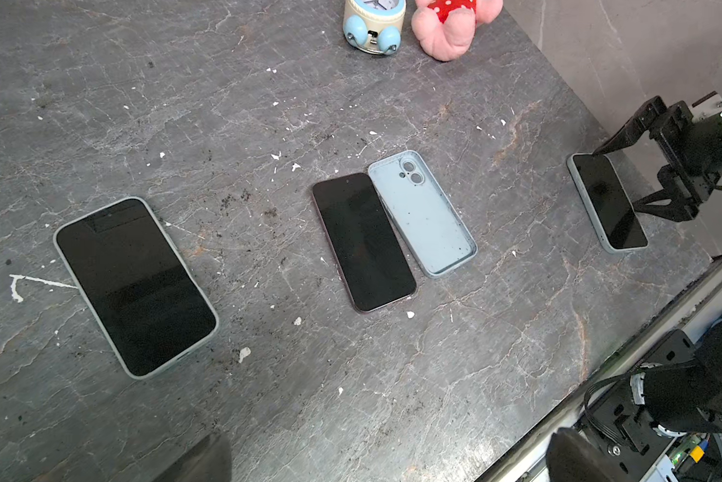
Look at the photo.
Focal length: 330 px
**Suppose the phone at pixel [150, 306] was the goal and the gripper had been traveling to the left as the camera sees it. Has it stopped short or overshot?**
Stopped short.

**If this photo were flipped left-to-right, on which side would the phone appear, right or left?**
Right.

